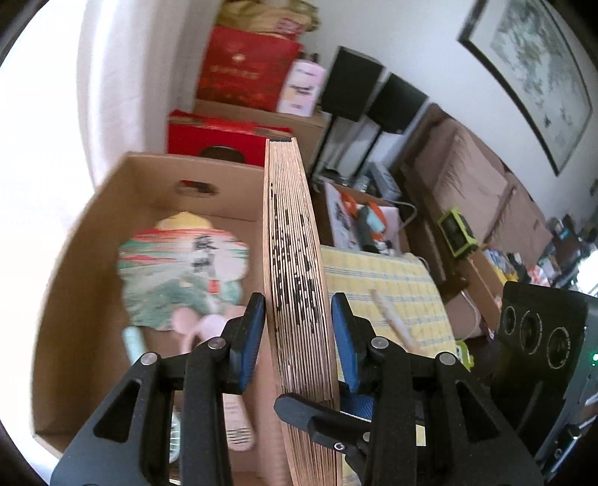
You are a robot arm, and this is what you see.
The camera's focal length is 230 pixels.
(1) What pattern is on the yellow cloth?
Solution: Plaid
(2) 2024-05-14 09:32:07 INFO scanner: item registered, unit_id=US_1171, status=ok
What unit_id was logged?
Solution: US_1171
(3) In terms of distance to the camera, which is greater: the round painted paper fan located at column 179, row 269 or the point located at column 134, row 344?
Solution: The round painted paper fan
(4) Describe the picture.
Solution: A black gripper holds a tall, thin, ribbed tan object over an open cardboard box in a cluttered living room with speakers and a sofa.
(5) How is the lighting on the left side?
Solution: The left edge is very bright and washed out.
